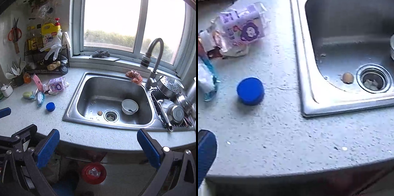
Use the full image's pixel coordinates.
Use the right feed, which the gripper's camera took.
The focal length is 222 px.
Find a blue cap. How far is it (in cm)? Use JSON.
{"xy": [250, 90], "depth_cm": 33.1}
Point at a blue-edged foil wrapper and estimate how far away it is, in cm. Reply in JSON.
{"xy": [204, 74], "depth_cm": 34.5}
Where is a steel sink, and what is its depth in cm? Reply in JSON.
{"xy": [382, 47], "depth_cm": 69.6}
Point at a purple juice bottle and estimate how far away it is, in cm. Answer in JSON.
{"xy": [242, 29], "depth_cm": 37.7}
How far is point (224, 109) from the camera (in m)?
0.326
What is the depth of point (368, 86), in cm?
60.5
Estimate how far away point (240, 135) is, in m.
0.299
